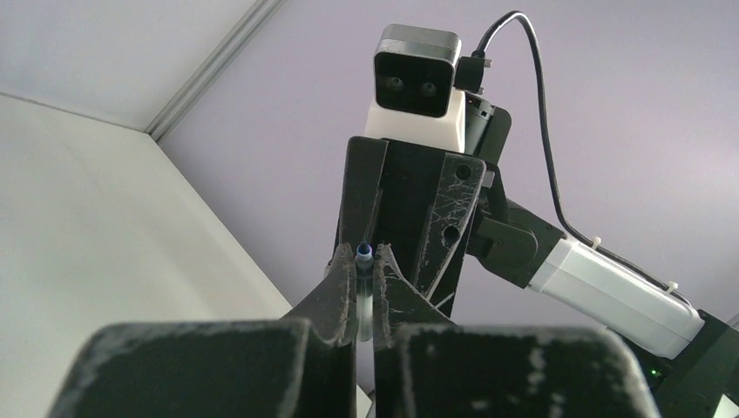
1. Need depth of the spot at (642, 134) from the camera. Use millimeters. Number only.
656
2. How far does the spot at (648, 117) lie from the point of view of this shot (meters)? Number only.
0.654
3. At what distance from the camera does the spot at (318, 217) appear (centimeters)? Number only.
76.1
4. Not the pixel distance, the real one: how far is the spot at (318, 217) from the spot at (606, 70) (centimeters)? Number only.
60.2
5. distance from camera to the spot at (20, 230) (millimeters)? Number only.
394
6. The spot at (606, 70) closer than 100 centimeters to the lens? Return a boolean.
true
